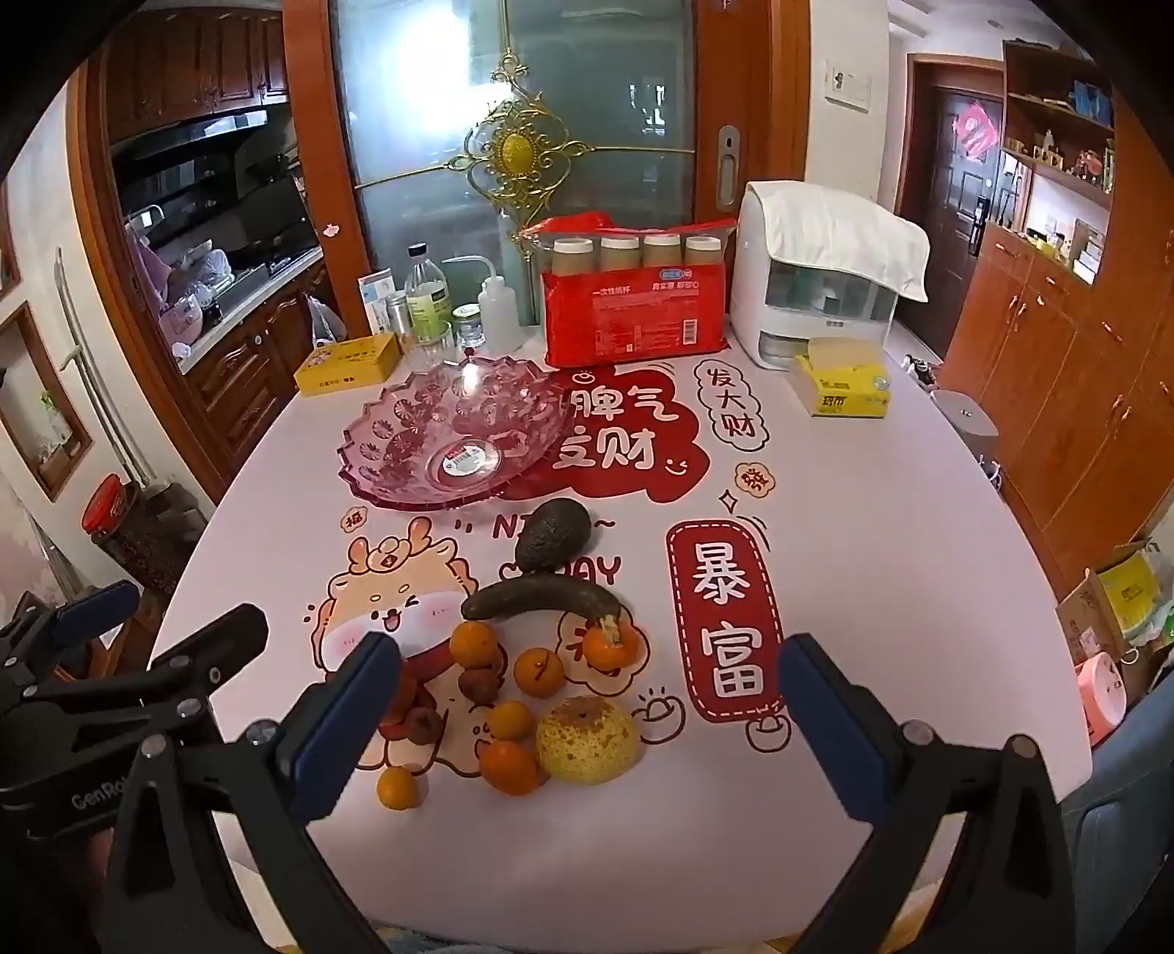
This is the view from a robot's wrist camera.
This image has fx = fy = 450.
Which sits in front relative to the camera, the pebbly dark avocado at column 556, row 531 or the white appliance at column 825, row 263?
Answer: The pebbly dark avocado
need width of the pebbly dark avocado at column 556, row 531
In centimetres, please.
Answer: 6 cm
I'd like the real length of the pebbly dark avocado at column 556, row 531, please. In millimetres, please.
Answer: 80 mm
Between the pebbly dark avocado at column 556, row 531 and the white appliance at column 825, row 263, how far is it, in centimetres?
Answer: 50 cm
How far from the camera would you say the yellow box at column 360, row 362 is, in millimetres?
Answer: 647 mm
